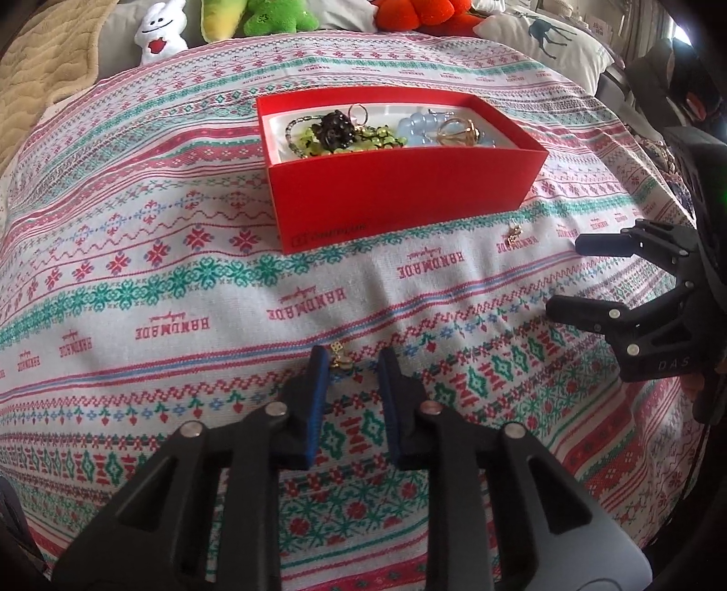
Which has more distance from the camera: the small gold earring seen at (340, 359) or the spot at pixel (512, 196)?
the spot at pixel (512, 196)
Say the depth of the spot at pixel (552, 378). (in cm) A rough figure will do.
approximately 12 centimetres
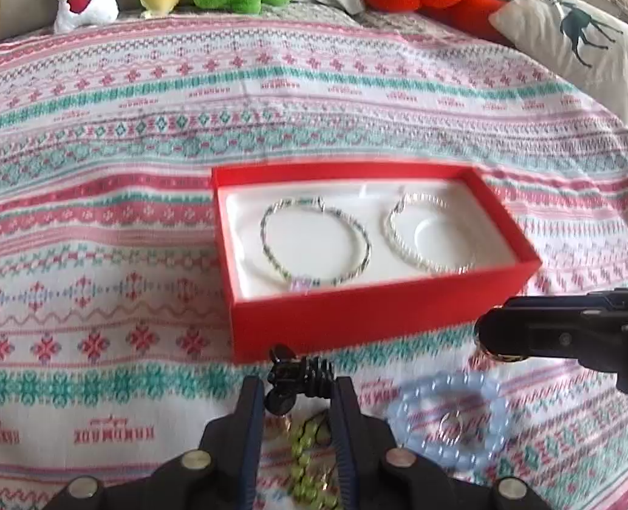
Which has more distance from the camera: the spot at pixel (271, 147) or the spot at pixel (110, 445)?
the spot at pixel (271, 147)
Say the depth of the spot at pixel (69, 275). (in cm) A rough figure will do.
approximately 18 centimetres
